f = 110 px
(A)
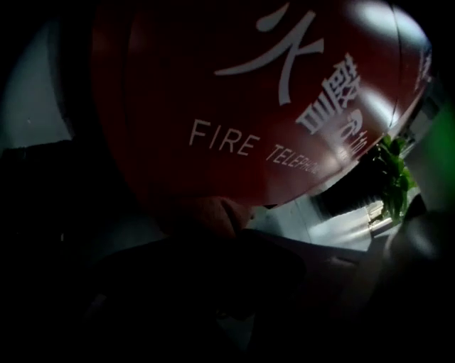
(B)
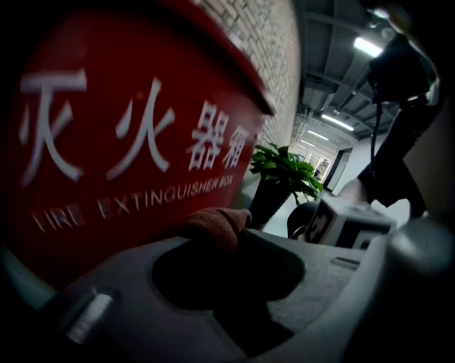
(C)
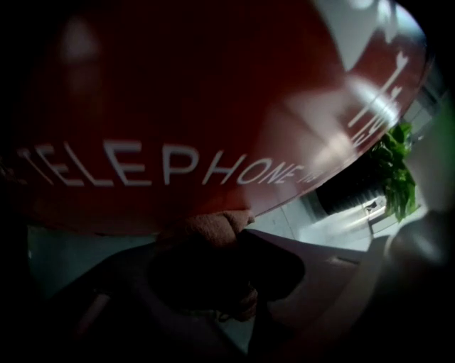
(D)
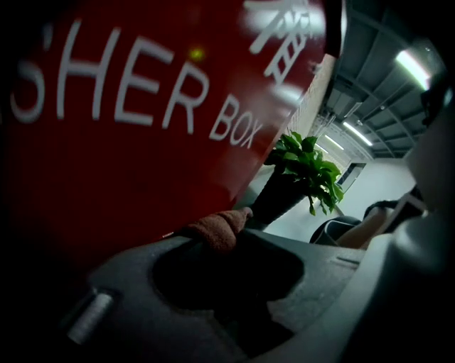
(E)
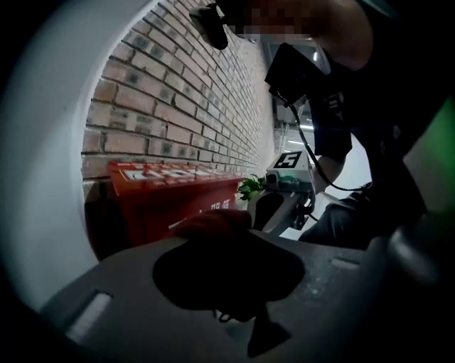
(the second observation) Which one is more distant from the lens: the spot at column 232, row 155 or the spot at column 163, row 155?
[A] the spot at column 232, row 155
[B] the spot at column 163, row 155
A
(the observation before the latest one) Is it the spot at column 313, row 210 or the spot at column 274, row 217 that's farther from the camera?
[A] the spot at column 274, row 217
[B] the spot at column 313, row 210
A
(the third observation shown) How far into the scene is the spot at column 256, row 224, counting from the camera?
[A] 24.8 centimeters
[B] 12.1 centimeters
A
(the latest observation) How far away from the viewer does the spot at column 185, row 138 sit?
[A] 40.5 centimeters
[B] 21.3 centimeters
A
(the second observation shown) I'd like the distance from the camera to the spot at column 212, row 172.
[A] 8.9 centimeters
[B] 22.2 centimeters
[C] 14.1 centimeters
C
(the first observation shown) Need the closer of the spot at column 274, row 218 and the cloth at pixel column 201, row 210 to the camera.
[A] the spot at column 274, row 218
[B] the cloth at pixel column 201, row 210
B
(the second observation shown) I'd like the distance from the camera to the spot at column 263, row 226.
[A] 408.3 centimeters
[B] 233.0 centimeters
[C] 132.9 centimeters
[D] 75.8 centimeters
D
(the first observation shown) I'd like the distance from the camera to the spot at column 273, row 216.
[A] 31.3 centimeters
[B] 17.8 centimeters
A
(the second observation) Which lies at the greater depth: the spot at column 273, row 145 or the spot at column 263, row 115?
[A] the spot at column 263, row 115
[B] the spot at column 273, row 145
B
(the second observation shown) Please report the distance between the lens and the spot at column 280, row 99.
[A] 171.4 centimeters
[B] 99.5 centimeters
B
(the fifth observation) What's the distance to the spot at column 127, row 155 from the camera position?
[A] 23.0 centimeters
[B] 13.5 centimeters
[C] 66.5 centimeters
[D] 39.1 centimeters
A
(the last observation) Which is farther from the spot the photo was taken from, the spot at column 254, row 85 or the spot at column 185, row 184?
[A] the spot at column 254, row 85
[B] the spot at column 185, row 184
A
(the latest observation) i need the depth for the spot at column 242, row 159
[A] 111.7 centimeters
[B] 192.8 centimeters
A
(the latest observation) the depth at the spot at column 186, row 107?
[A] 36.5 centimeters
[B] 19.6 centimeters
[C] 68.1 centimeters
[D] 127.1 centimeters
A
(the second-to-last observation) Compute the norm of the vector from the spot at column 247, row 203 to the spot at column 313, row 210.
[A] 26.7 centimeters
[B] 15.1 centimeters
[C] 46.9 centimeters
C
